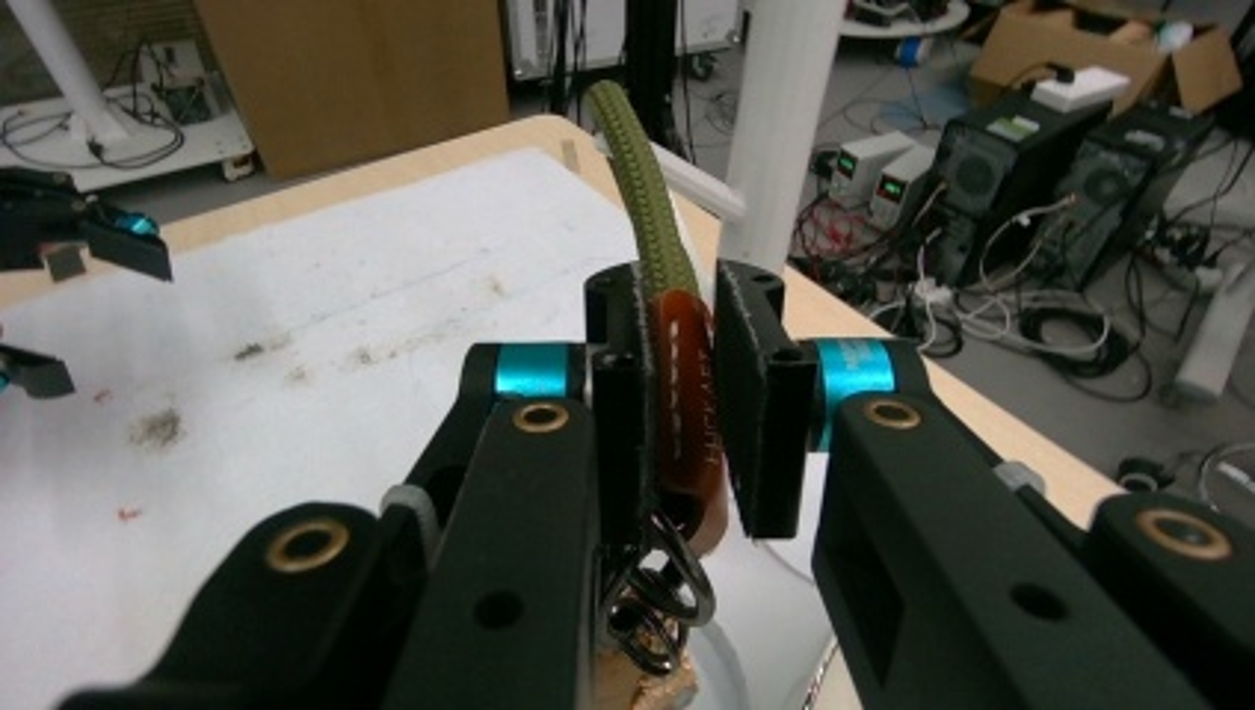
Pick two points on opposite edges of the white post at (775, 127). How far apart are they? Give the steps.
Real size: about 1.9 cm
Edge pixels: (737, 119), (812, 136)
Apparent size = sqrt((812 - 737)^2 + (136 - 119)^2) = 77 px
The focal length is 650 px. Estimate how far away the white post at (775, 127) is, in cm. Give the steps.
Distance from the camera = focal length * real size / apparent size = 650 * 1.9 / 77 = 16.0 cm
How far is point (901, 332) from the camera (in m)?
1.422
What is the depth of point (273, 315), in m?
0.423
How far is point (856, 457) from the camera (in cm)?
7.0
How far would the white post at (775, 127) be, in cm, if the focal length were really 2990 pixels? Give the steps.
Distance from the camera = focal length * real size / apparent size = 2990 * 1.9 / 77 = 73.8 cm
